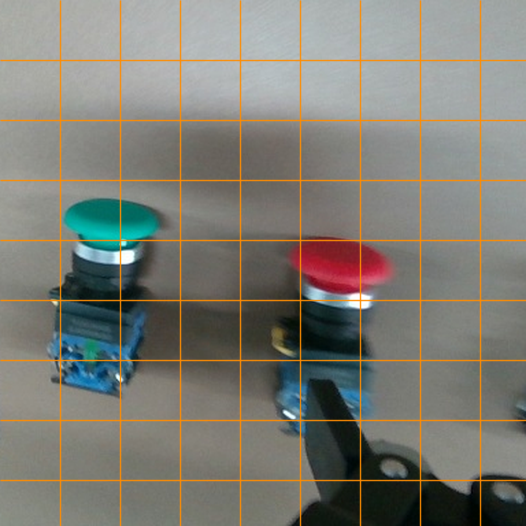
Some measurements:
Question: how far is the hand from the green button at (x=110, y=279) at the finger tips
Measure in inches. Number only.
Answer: 2.5

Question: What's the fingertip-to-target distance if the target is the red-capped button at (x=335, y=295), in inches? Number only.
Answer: 3.1

